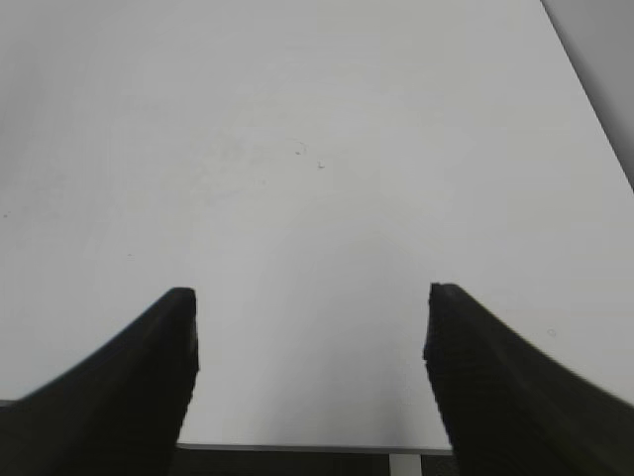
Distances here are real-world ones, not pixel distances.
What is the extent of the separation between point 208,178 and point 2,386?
22.4cm

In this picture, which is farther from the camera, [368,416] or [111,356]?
[368,416]

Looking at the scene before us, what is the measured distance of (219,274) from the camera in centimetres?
39.2

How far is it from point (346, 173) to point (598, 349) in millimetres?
250

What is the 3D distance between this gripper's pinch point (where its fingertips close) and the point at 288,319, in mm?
255

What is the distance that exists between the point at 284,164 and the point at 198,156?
0.276 feet

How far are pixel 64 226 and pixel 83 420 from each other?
1.297ft

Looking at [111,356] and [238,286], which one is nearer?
[111,356]

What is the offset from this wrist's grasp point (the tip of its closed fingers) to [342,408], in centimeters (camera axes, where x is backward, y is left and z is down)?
(-21.0, -1.7, 10.2)

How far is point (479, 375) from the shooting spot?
0.090 metres

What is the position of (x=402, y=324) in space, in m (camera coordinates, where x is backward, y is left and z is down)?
(-0.369, -0.063, 0.080)

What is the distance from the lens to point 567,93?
1.773 feet

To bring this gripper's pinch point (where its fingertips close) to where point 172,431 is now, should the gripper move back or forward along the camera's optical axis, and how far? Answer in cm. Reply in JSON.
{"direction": "back", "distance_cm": 1.8}

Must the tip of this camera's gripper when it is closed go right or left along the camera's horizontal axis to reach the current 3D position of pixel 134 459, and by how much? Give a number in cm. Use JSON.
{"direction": "left", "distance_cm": 3.0}

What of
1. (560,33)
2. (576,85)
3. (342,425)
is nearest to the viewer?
(342,425)

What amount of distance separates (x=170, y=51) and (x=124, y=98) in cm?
9.2

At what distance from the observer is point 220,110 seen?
0.511 m

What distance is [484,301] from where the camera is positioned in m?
0.382

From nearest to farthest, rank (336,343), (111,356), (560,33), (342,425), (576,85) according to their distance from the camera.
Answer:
(111,356) → (342,425) → (336,343) → (576,85) → (560,33)

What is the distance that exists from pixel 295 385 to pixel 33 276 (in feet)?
0.743

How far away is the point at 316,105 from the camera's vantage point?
0.519 metres

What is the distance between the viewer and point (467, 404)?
0.319 ft

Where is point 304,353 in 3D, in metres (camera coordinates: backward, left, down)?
(-0.354, 0.011, 0.097)

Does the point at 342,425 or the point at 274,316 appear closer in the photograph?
the point at 342,425

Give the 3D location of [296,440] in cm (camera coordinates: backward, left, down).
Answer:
(-31.8, 1.5, 14.4)

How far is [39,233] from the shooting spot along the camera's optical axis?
412mm

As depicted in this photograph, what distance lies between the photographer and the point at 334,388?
0.339 m
